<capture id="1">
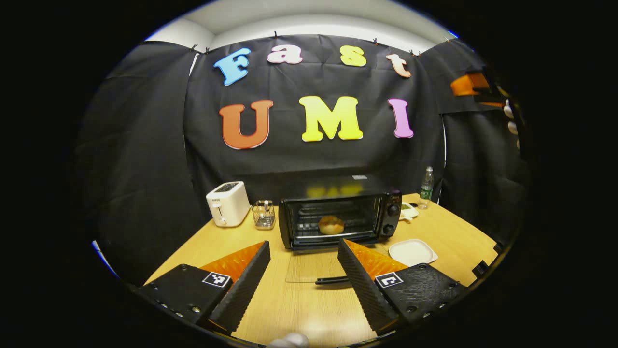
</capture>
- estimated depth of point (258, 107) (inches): 27.5
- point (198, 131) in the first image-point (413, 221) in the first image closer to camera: point (413, 221) in the first image
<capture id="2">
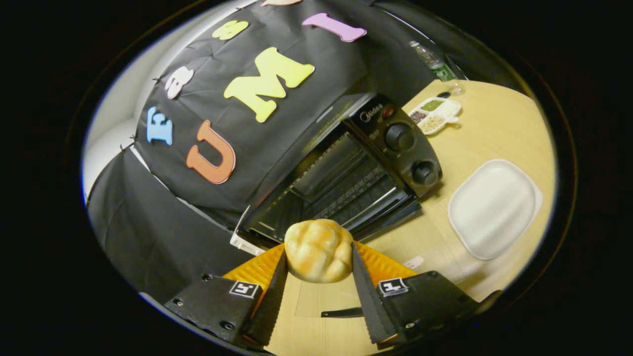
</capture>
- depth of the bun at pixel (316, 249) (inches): 4.6
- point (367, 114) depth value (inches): 6.3
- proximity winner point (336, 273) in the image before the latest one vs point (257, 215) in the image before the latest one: point (336, 273) in the image before the latest one
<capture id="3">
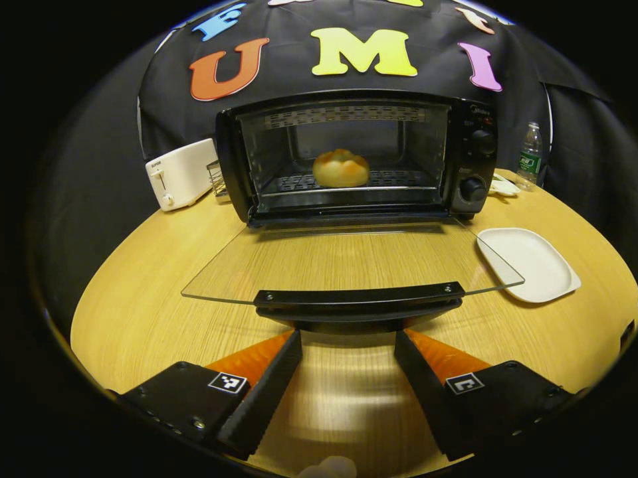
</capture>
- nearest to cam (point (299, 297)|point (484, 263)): point (299, 297)
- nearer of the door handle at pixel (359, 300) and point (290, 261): door handle at pixel (359, 300)
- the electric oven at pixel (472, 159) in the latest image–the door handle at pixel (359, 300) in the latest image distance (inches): 8.6
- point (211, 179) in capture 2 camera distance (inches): 27.8
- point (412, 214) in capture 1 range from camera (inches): 19.2
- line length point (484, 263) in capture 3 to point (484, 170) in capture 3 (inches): 5.0
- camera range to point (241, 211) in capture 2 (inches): 34.0
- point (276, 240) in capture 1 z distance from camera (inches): 18.1
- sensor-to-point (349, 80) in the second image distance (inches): 19.2
